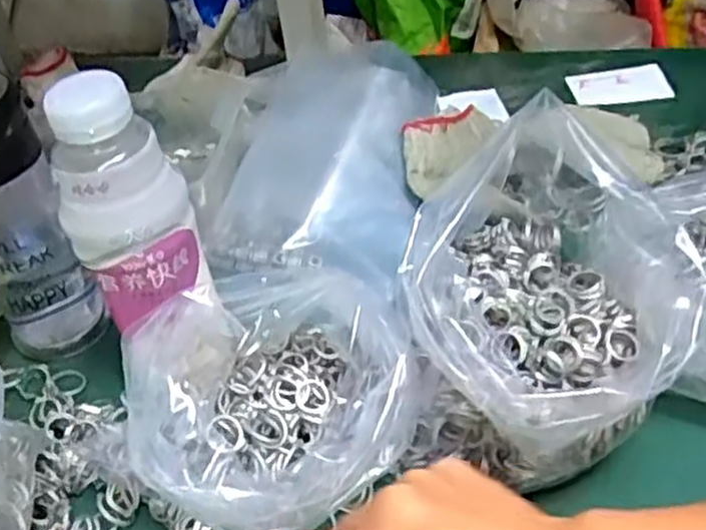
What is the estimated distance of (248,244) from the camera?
0.552 meters

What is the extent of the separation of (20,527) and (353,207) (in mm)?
305

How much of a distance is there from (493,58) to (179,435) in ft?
1.611

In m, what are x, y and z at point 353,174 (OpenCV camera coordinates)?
(0.000, -0.066, 0.577)

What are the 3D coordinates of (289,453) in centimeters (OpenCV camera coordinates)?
(-3.3, 9.8, 41.2)

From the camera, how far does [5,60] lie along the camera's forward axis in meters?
0.756

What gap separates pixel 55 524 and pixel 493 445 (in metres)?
0.225

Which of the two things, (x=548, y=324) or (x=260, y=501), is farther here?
(x=548, y=324)

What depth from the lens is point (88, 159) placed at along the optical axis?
0.379 meters

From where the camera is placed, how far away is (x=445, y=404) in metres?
0.384

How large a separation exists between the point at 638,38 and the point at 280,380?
4.143 ft

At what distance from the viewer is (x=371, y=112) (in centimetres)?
59.6

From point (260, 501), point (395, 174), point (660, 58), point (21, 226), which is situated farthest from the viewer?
point (660, 58)

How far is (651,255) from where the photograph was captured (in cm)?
39.6

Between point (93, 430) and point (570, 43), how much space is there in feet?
4.180

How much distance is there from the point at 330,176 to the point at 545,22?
983 millimetres

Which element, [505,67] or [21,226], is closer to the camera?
[21,226]

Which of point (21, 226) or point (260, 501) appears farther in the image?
point (21, 226)

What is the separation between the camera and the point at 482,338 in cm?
38.4

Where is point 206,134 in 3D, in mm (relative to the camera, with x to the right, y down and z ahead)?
(-123, -109, 652)

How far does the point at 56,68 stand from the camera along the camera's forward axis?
2.211 feet

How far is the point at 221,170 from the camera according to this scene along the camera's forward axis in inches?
23.80

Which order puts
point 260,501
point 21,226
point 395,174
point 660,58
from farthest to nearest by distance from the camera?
point 660,58 → point 395,174 → point 21,226 → point 260,501
